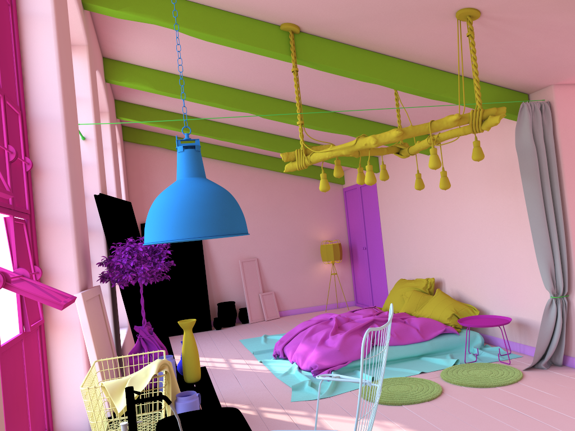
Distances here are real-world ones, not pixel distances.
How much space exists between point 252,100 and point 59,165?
4.20 m

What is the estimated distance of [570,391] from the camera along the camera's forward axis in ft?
14.8

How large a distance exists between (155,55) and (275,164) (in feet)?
15.5

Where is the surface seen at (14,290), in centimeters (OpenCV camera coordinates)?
(-111, 28, 202)

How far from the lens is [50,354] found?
2716 millimetres

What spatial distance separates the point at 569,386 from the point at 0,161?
494 centimetres

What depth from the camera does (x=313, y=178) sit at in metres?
10.6

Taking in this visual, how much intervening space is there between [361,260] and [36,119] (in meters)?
8.24

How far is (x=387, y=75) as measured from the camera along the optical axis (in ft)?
16.4

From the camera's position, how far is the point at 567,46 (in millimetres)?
4322

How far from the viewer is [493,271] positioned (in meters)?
6.27

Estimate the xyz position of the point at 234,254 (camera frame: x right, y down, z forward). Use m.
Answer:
(-1.09, 0.68, 10.22)

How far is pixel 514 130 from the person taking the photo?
18.7 feet

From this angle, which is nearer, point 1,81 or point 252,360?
point 1,81

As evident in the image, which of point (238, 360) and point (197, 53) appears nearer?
point (197, 53)

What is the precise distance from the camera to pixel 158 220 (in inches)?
90.6

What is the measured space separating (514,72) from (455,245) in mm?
2766

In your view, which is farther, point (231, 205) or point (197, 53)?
point (197, 53)

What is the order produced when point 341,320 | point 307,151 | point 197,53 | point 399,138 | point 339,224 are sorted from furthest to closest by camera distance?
point 339,224 → point 341,320 → point 197,53 → point 307,151 → point 399,138

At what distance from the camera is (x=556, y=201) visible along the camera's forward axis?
16.7 feet

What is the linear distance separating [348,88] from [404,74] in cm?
109

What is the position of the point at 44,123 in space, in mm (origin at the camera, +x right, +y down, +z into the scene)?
(-1354, -543, 2770)

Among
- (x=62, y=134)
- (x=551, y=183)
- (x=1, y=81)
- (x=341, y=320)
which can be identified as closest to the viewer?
(x=1, y=81)
